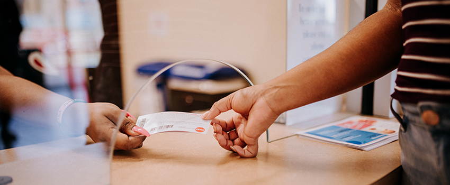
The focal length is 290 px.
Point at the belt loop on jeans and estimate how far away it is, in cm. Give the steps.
Location: (398, 117)
Opposite edges: (390, 97), (404, 131)
Span in pixels = √((404 − 390)² + (131 − 97)²) = 37 px
True span ≈ 5.3 cm
Distance = focal length × true span / span in pixels = 290 × 5.3 / 37 = 41.5 cm
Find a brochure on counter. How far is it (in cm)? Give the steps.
Location: (356, 132)
Opposite edges: (297, 133), (397, 131)
Span in pixels = √((397 − 297)² + (133 − 131)²) = 100 px
True span ≈ 23.0 cm
Distance = focal length × true span / span in pixels = 290 × 23.0 / 100 = 66.7 cm
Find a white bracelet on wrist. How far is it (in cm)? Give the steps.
Location: (64, 109)
Opposite edges: (56, 118), (76, 99)
Span in pixels = √((76 − 56)² + (118 − 99)²) = 28 px
True span ≈ 5.7 cm
Distance = focal length × true span / span in pixels = 290 × 5.7 / 28 = 59.0 cm
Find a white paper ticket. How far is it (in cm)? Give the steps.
Location: (173, 122)
Opposite edges: (136, 121), (209, 123)
Span in pixels = √((209 − 136)² + (123 − 121)²) = 73 px
True span ≈ 13.3 cm
Distance = focal length × true span / span in pixels = 290 × 13.3 / 73 = 52.8 cm
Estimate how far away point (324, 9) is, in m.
0.831
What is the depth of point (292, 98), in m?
0.498
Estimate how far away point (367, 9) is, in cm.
84.9
